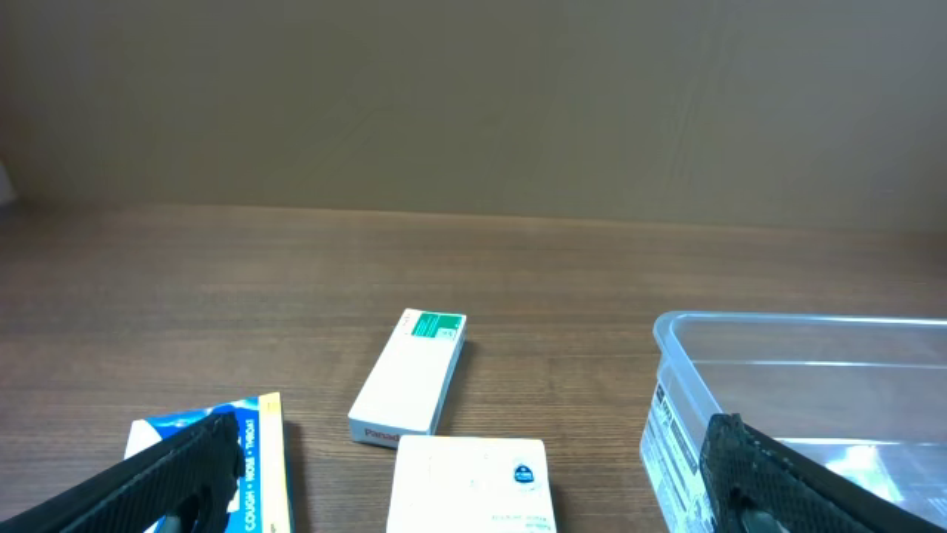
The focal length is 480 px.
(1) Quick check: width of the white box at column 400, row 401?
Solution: The white box at column 400, row 401: about 51 millimeters.
